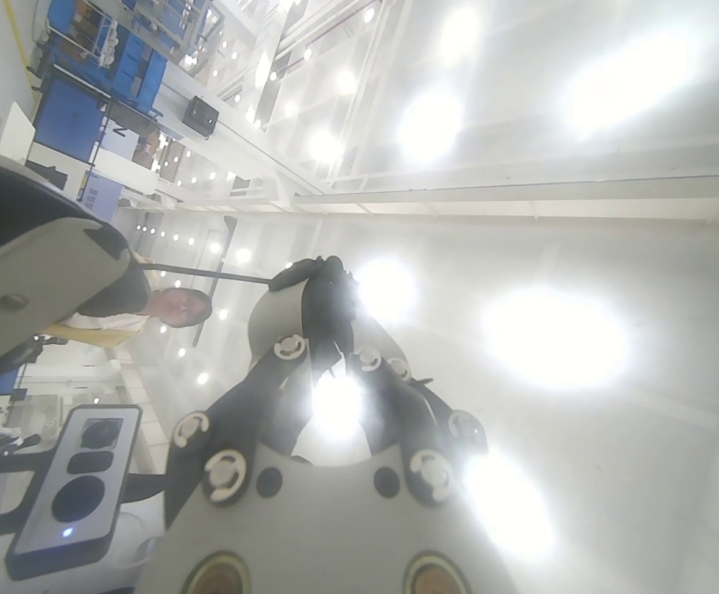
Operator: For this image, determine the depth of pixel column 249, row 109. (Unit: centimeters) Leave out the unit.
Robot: 889.3
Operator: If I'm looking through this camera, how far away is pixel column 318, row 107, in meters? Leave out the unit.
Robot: 8.901
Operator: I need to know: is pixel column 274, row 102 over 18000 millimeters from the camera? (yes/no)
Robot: No
